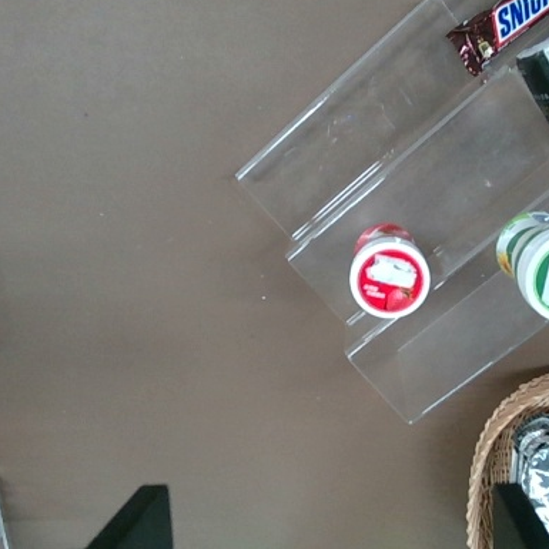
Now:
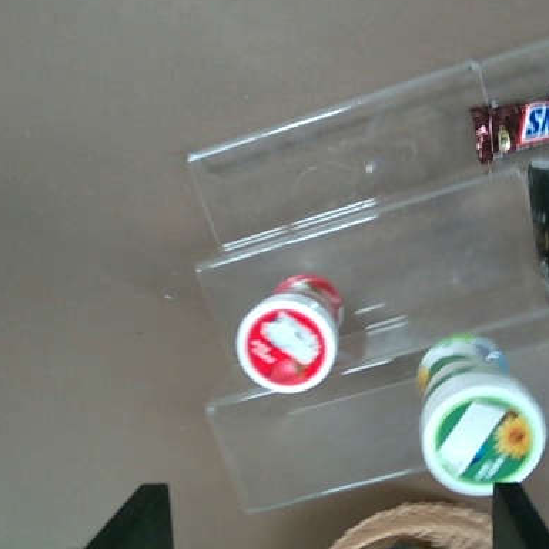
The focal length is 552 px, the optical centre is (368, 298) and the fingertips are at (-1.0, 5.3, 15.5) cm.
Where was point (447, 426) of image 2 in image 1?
[540, 278]
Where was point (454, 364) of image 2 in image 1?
[524, 236]
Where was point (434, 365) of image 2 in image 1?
[508, 246]
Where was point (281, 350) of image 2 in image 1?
[387, 284]
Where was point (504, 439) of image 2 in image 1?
out of view
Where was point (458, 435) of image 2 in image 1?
out of view
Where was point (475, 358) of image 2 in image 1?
[539, 225]
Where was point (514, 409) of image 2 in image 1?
out of view
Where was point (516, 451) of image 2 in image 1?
out of view
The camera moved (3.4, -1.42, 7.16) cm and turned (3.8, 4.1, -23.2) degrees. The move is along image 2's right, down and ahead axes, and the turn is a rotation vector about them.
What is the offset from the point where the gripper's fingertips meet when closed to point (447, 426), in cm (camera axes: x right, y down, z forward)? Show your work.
Same point in image 1: (540, 278)
Lens distortion: small
Without the rotation = (540, 278) rotated by (-3.8, -4.1, 23.2) degrees = (486, 374)
Shift in y = 374 − 426 = -52 px
Pixels from centre = 374 − 298 = 76 px
Depth = (focal length × move down − pixels from centre × move ahead) / shift = (552 × (-1.42) − 76 × 7.16) / (-52) = (-783.84 − 544.16) / (-52) = -1328 / (-52) = 25.5 cm
Right of the camera = (x − centre x) × depth / focal length = (447 − 368) × 25.5 / 552 = 3.6 cm
Down from the camera = (y − centre y) × depth / focal length = (426 − 298) × 25.5 / 552 = 5.9 cm
Offset = (right, down, depth) − fingertips = (3.6, 5.9, 25.5) − (-1.0, 5.3, 15.5) = (4.6, 0.6, 10.0) cm
Would closing now pinch that exact spot? no
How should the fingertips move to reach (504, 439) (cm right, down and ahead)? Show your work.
Same point in image 1: out of view, so can't triangulate
Depth by eye ≈ 24.6 cm
Right of the camera = (x − centre x) × depth / focal length = (504 − 368) × 24.6 / 552 = 6.1 cm
Down from the camera = (y − centre y) × depth / focal length = (439 − 298) × 24.6 / 552 = 6.3 cm
Offset = (right, down, depth) − fingertips = (6.1, 6.3, 24.6) − (-1.0, 5.3, 15.5) = (7.1, 1.0, 9.1) cm
Would closing now pinch that exact spot? no
